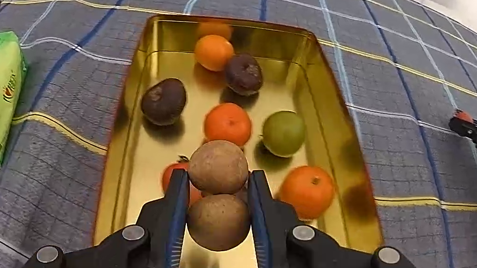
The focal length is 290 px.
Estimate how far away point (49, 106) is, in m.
0.219
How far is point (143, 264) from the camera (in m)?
0.067
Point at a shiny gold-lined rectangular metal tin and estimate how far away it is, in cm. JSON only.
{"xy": [297, 75], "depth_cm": 31.2}
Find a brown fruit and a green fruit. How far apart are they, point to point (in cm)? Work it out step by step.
Brown fruit: pixel (219, 170), depth ≈ 10.9 cm
Green fruit: pixel (284, 130), depth ≈ 22.1 cm
Difference in the image plane ≈ 5.1 cm
Depth difference = 22.1 - 10.9 = 11.2 cm
Total distance = sqrt(difference in the image plane^2 + depth difference^2) = sqrt(5.1^2 + 11.2^2) = 12.3 cm
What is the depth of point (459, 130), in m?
0.270
